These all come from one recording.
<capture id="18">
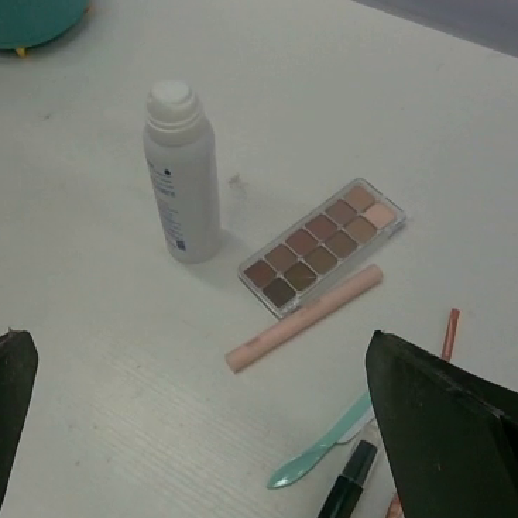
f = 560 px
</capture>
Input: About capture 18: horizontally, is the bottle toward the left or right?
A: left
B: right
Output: A
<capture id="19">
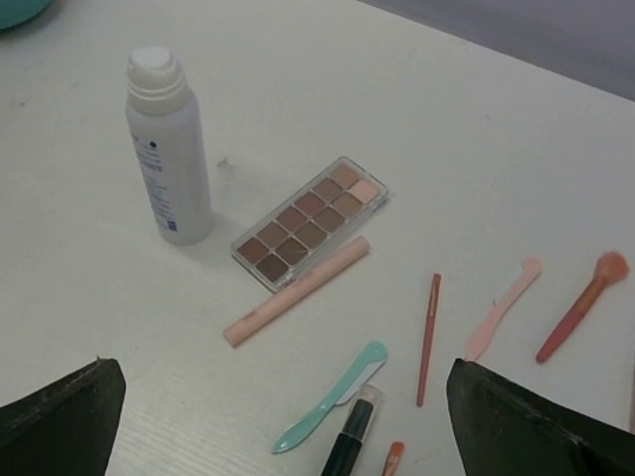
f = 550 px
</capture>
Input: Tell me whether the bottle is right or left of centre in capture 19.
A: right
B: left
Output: B
